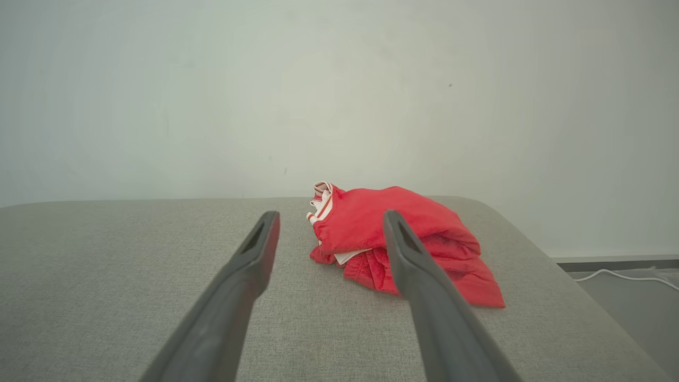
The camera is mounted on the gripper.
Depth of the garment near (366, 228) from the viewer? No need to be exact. 29 centimetres
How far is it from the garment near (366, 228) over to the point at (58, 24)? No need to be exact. 75 centimetres
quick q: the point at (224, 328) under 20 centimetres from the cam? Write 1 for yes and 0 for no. 1
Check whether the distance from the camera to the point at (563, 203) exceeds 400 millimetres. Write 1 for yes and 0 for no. 1
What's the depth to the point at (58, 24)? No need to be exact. 50 centimetres
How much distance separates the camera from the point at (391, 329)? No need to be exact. 25 centimetres
